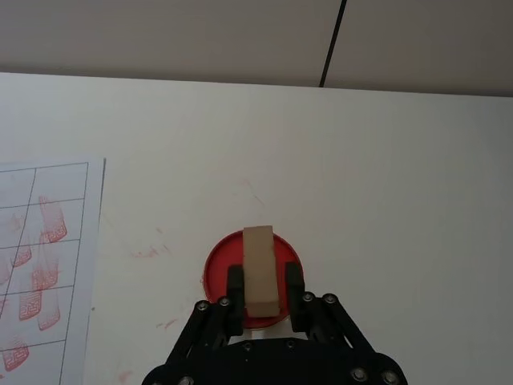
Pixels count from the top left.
would the tan wooden stamp near [260, 272] be more than 0.28in across
Answer: yes
So how long's the tan wooden stamp near [260, 272]? Give it in inches. Digits only.
Answer: 2.0
So how far away from us is the tan wooden stamp near [260, 272] in this picture? Give it in inches. Digits only.
Answer: 6.8
